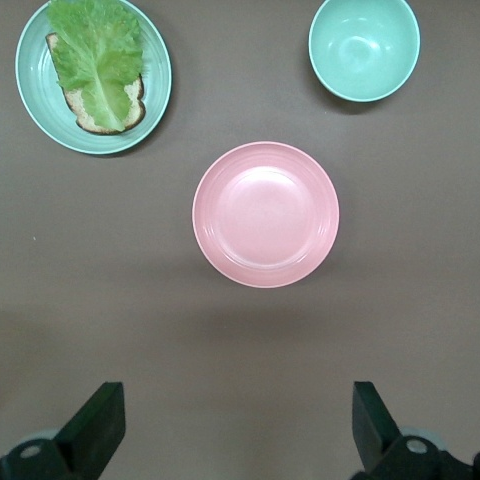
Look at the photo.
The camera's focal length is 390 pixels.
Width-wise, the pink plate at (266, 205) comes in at 7.6 in.
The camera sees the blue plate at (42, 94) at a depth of 19.9 in.
